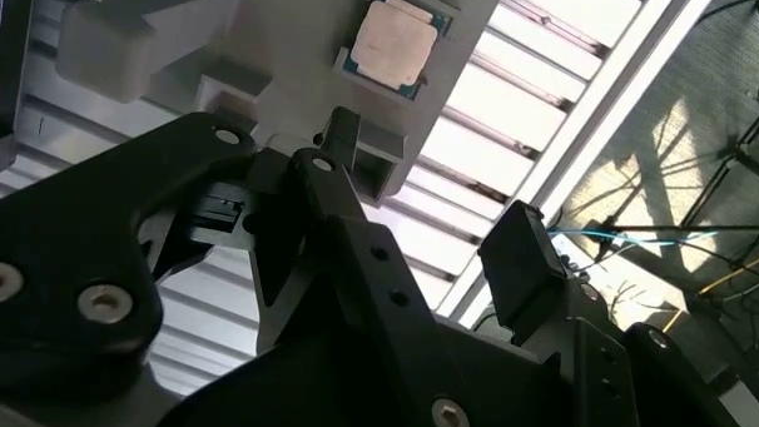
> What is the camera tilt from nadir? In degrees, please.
31
